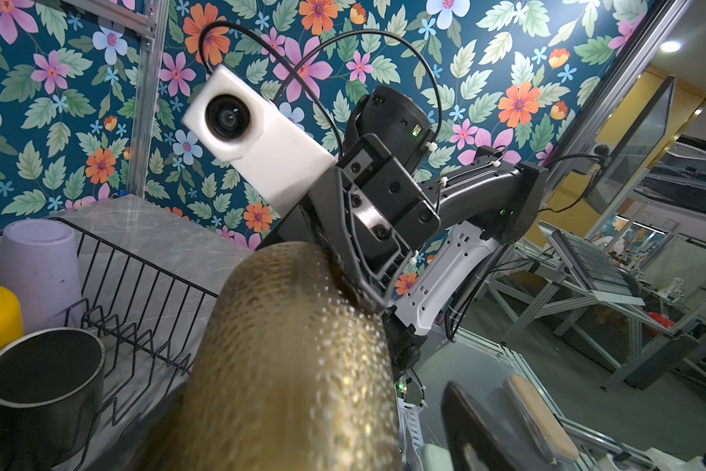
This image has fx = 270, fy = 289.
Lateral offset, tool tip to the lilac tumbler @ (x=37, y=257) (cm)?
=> left by 32.2
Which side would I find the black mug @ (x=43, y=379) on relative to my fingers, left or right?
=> left
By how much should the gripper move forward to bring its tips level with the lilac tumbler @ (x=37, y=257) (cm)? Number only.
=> 21.5
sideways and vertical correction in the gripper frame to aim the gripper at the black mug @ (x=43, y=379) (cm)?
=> left by 24.1, down by 11.9
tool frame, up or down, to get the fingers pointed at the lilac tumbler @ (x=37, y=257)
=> down
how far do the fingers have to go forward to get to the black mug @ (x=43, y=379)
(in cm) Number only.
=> 10.4
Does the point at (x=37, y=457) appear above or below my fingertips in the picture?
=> below
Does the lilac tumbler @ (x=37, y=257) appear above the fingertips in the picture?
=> yes
